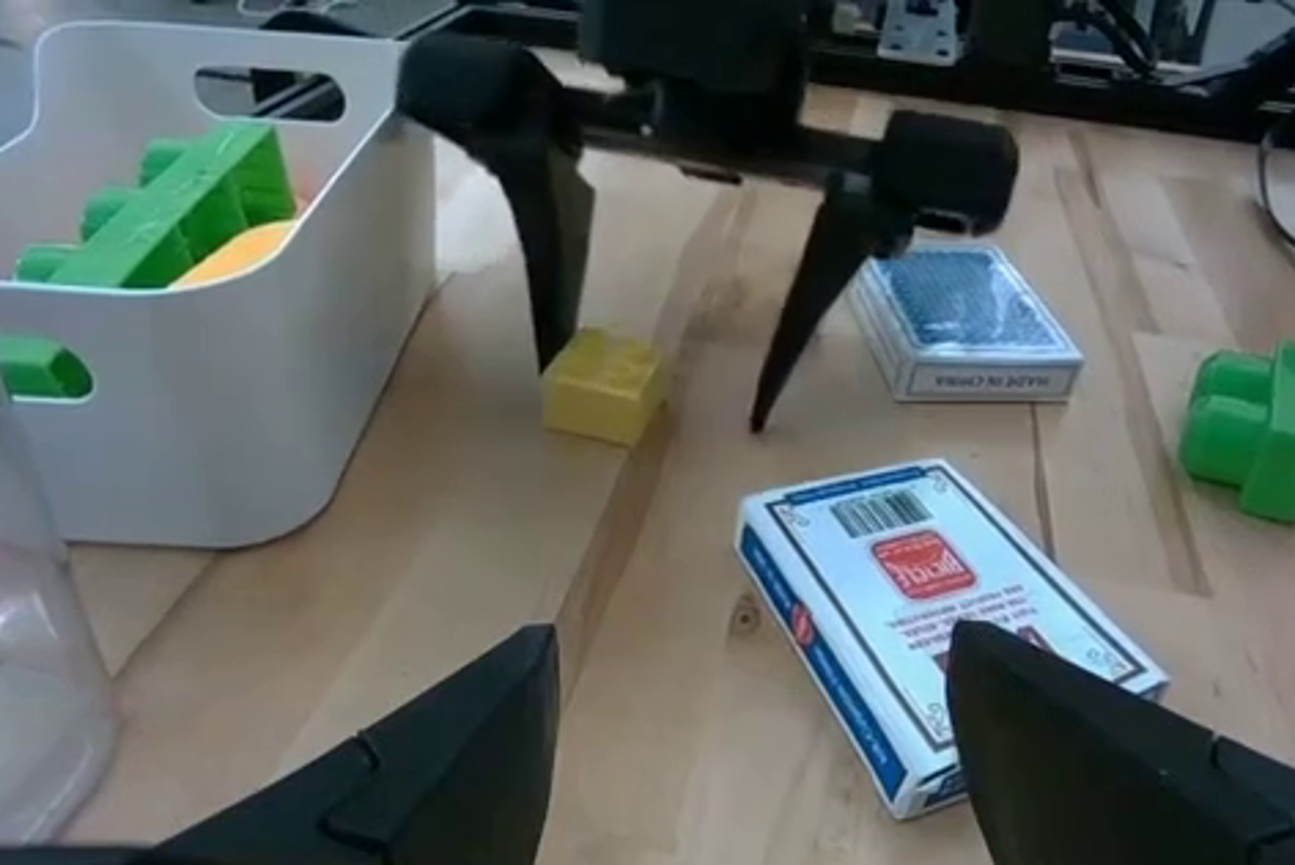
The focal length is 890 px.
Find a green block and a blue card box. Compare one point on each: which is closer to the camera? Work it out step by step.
Green block: at (1260, 427), depth: about 26.9 cm
Blue card box: at (967, 325), depth: about 32.2 cm
Depths: 26.9 < 32.2
Answer: green block
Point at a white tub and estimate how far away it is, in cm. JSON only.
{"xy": [237, 328], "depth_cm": 19.9}
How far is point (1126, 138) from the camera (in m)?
0.544
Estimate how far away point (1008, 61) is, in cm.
56.6
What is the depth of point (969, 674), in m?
0.099
